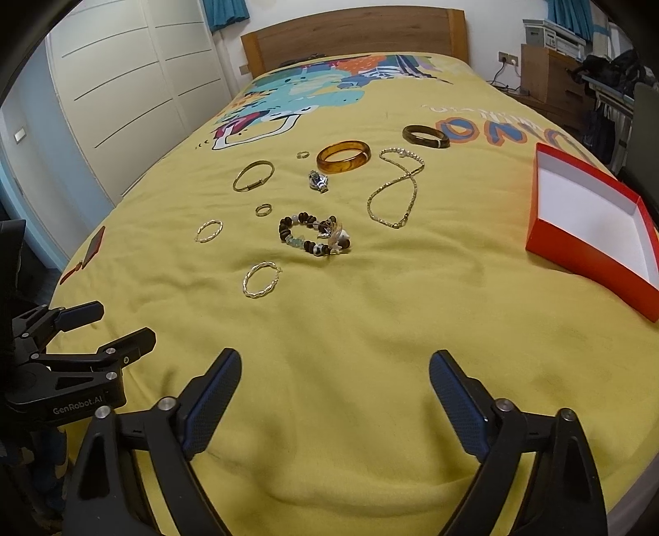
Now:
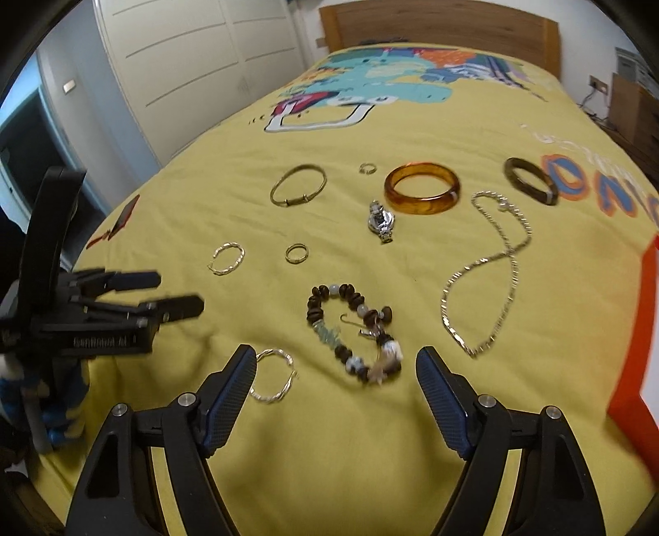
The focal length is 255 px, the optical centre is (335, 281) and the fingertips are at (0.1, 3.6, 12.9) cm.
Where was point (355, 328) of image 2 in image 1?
[314, 234]
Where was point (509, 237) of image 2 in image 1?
[407, 168]
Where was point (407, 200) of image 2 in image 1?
[334, 164]
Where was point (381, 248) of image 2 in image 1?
[321, 195]
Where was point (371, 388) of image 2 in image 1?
[333, 257]
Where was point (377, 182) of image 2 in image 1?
[311, 161]
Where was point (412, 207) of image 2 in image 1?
[338, 168]
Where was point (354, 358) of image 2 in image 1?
[317, 244]
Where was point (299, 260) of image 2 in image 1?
[266, 213]
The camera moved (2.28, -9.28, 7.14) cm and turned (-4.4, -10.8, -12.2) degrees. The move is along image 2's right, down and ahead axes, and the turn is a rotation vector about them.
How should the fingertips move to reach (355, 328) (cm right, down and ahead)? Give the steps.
Same point in image 1: (314, 234)
Lens distortion: small
With the camera's turn undone = (314, 234) rotated by (4.4, 10.8, 12.2) degrees = (375, 215)
Parallax in y = 215 - 328 = -113 px
Pixels from centre = 215 - 281 = -66 px
Depth = (focal length × move down - pixels from centre × move ahead) / parallax = (255 × (-9.28) - (-66) × 7.14) / (-113) = (-2366.4 - (-471.24)) / (-113) = -1895.16 / (-113) = 16.8 cm
Right of the camera = (x - centre x) × depth / focal length = (355 - 335) × 16.8 / 255 = 1.3 cm
Down from the camera = (y - centre y) × depth / focal length = (328 - 281) × 16.8 / 255 = 3.1 cm
From the fingertips = (right, down, depth) - fingertips = (1.3, 3.1, 16.8) - (0.1, 3.6, 12.9) = (1.2, -0.5, 3.9) cm
Between the fingers? no
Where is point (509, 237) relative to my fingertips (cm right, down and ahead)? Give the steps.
Same point in image 1: (407, 168)
Lens distortion: too large to triangulate
Depth ≈ 17.3 cm
Right of the camera ≈ 14.4 cm
Down from the camera ≈ -3.6 cm
From the fingertips = (right, down, depth) - fingertips = (14.4, -3.6, 17.3) - (0.1, 3.6, 12.9) = (14.3, -7.2, 4.4) cm
Between the fingers? no
